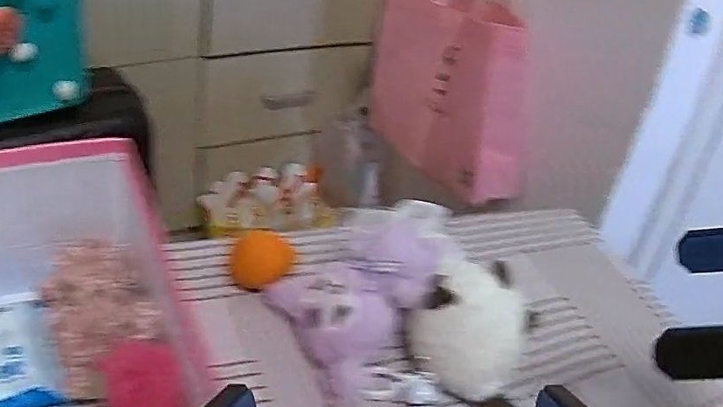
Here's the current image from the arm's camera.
If a horizontal line sweeps down the photo from its top edge, which would it touch first, the purple plush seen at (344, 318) or the orange ball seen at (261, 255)? the orange ball
With y pointing up, when moving the mouse from the purple plush to the orange ball, is the vertical offset positive or negative? positive
